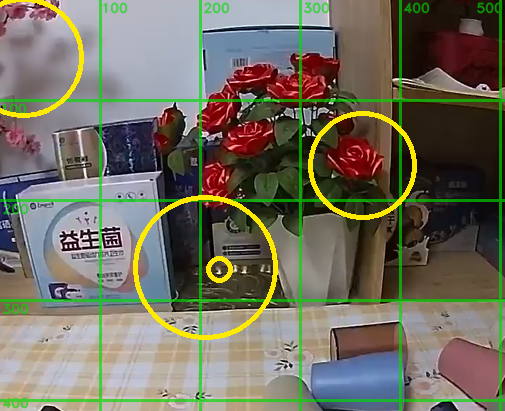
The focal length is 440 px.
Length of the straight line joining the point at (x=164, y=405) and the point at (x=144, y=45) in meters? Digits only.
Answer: 0.785
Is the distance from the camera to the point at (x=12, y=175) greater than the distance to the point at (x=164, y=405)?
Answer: yes
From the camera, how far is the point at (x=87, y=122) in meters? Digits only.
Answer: 0.998
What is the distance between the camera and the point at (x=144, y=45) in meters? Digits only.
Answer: 0.951
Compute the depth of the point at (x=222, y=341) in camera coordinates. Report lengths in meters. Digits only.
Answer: 0.625
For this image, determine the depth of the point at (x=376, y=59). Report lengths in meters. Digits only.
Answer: 0.626
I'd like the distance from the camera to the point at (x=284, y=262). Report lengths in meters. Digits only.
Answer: 0.734
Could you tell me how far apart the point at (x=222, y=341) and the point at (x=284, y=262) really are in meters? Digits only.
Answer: 0.182
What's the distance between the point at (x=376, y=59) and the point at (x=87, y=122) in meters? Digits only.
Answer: 0.690
